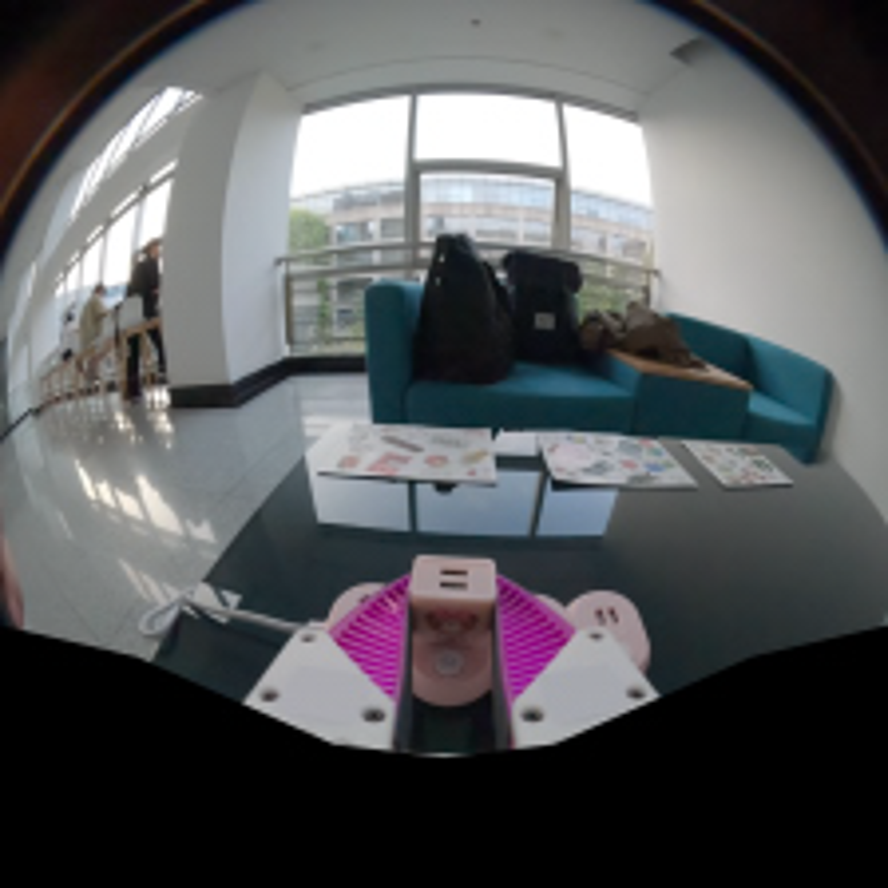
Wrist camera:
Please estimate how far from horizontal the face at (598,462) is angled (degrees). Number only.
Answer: 0
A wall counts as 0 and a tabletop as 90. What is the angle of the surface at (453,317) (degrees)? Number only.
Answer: 5
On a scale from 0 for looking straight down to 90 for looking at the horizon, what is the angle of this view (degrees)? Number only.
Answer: 65
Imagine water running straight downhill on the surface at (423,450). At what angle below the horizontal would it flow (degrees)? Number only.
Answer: 0
